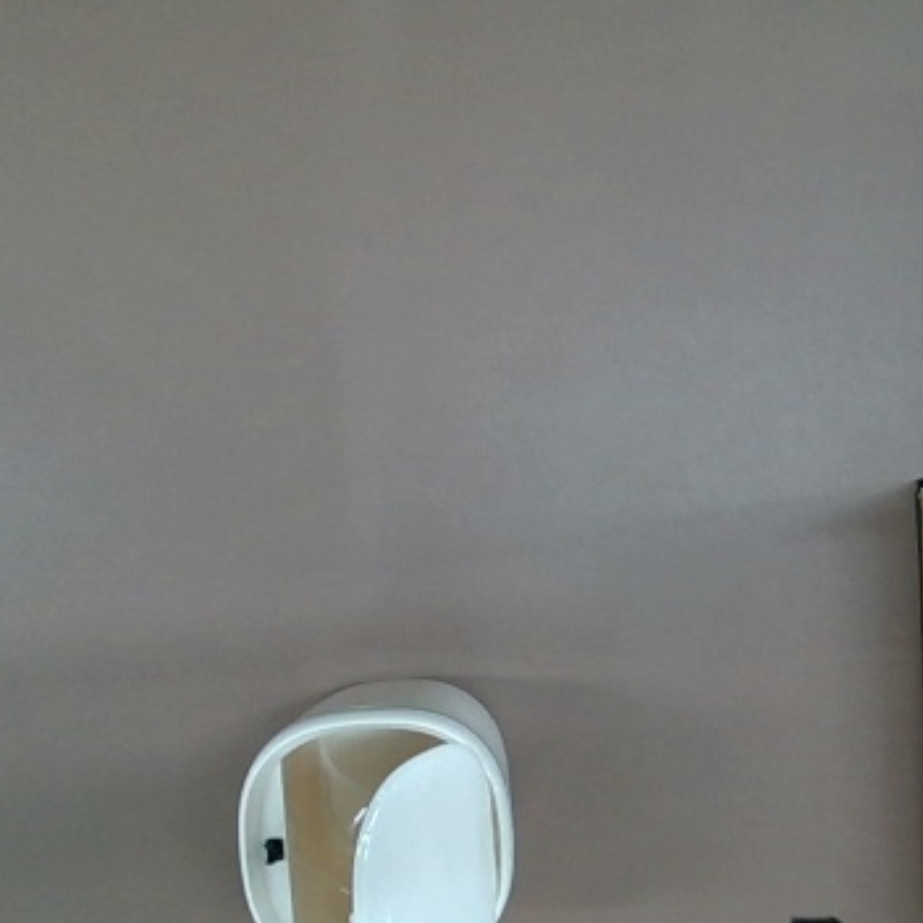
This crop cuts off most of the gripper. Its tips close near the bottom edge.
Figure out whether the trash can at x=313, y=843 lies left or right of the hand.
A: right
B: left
B

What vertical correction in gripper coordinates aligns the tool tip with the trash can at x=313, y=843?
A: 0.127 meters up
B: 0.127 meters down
B

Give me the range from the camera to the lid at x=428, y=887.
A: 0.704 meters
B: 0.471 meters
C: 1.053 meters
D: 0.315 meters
B

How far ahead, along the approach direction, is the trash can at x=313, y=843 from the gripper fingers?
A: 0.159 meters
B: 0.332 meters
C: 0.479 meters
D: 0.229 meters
B

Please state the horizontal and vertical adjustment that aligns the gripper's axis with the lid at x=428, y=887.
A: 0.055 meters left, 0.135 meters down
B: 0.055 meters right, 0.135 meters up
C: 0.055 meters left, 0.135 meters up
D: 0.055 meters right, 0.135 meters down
A

